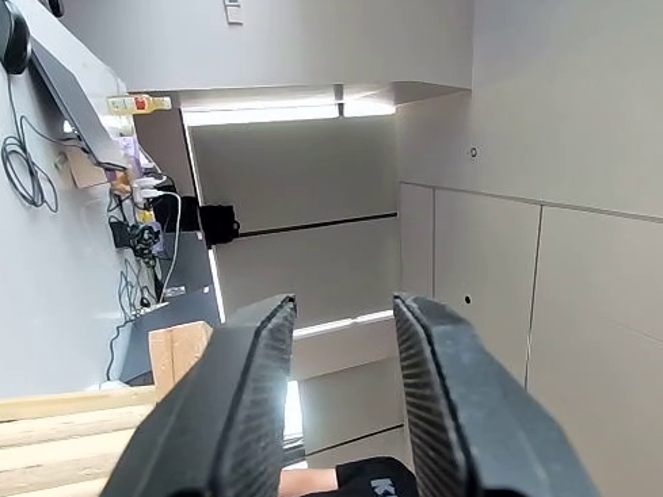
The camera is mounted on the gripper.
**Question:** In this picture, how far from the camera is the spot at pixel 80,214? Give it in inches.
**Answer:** 33.8

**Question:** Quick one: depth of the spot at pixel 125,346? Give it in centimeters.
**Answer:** 99.6

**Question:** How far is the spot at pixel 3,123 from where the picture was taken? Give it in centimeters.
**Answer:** 58.5

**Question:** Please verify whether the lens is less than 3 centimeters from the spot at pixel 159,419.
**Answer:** nope

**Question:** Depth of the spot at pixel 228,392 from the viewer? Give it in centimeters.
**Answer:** 6.2

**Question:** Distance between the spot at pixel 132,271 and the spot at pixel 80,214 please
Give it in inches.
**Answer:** 16.7

